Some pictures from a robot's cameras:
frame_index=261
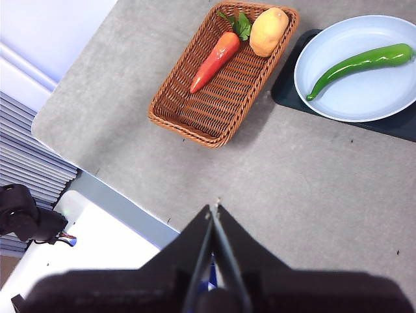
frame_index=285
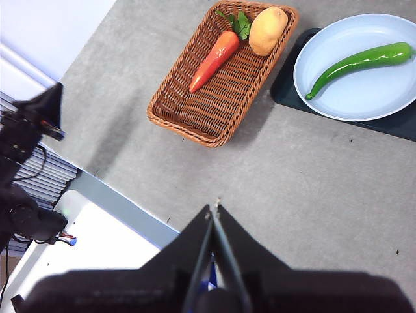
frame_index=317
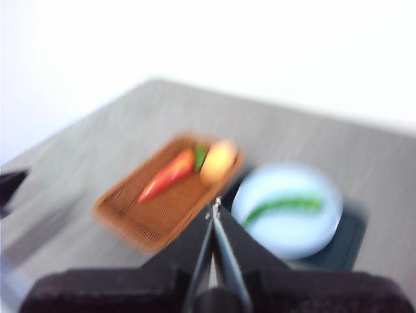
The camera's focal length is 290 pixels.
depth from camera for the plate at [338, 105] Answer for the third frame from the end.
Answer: 47.2 centimeters.
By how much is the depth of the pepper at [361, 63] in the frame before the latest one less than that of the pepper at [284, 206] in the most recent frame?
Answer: 10.5 centimeters.
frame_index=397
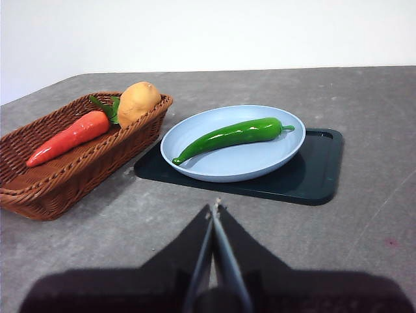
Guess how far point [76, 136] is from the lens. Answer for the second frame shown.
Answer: 70.1 centimeters.
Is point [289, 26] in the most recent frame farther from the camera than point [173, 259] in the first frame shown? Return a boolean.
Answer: True
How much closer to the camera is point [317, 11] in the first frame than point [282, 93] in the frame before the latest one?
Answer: 30.1 centimeters.
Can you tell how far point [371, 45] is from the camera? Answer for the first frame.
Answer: 48.4 centimeters.
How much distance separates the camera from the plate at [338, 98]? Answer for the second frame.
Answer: 47.4 centimeters.
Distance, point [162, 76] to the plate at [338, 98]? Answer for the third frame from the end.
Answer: 38.0 centimeters.
